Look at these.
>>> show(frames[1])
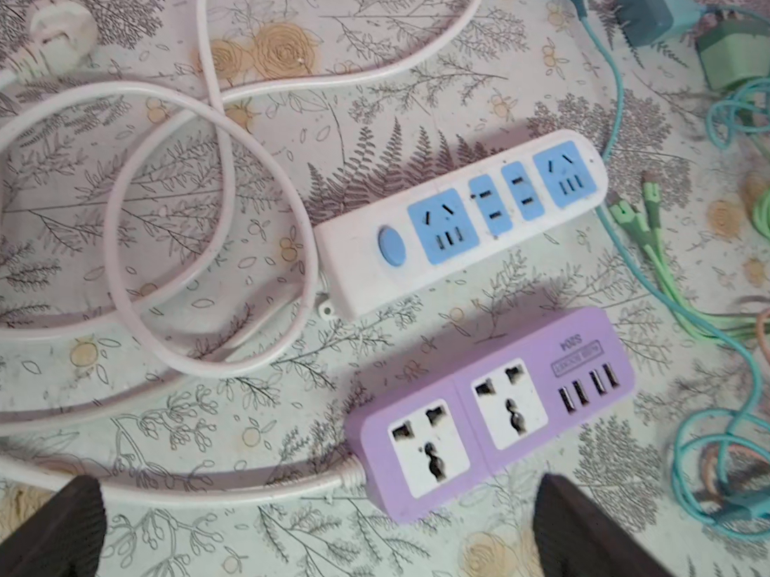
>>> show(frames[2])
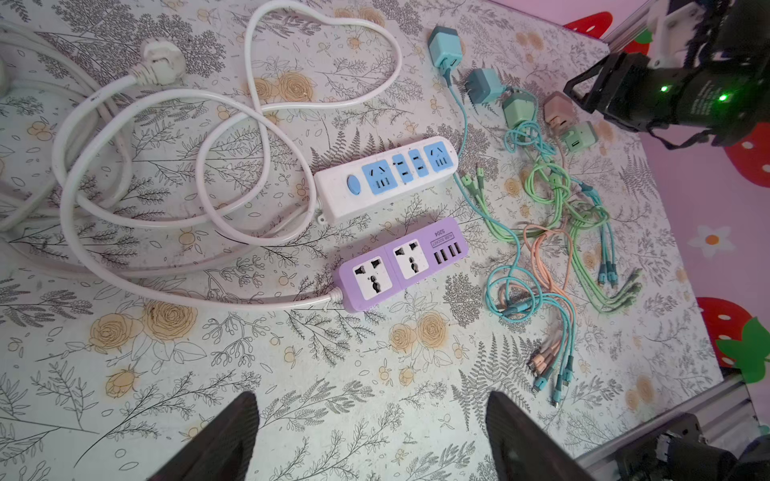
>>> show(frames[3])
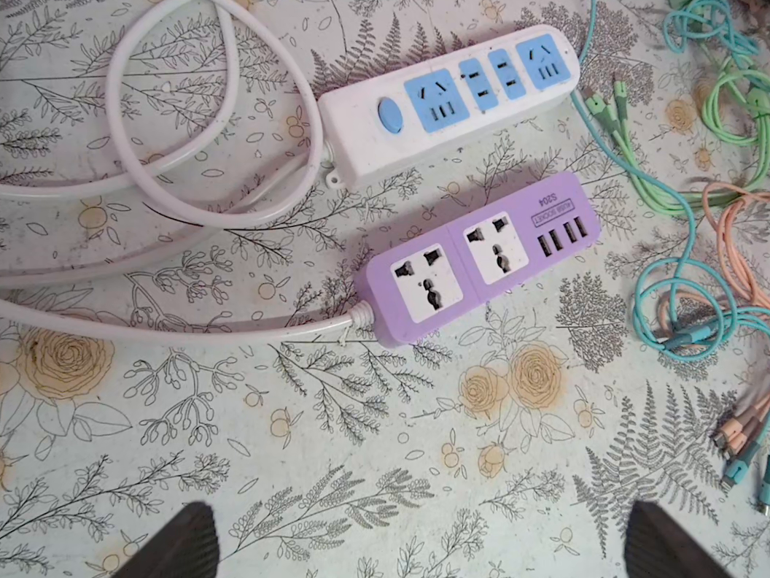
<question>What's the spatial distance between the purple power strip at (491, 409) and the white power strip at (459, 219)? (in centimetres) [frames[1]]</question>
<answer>The real-world distance between the purple power strip at (491, 409) and the white power strip at (459, 219) is approximately 9.6 cm.</answer>
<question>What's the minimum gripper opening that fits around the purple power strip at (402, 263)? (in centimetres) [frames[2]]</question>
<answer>A gripper closing on the purple power strip at (402, 263) needs an opening of about 4.8 cm.</answer>
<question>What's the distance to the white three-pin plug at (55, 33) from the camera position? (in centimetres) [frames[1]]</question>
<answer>Seen from the camera, the white three-pin plug at (55, 33) lies at a depth of 24.3 cm.</answer>
